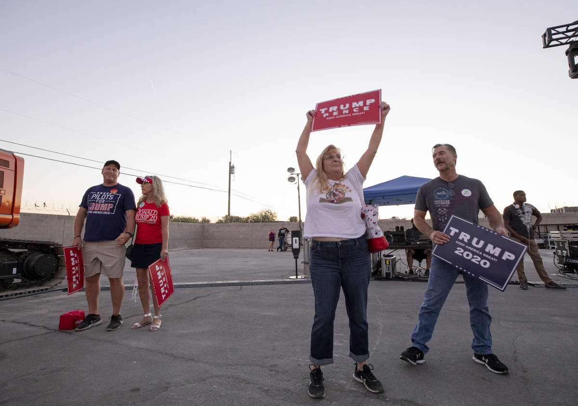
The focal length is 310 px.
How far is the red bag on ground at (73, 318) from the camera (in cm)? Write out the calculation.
Edge pixels: (59, 318), (85, 318)
True size ≈ 29.8 cm
Size in the image = 85 − 59 = 26 px
Depth = focal length × true size / size in the image = 310 × 29.8 / 26 = 355.3 cm
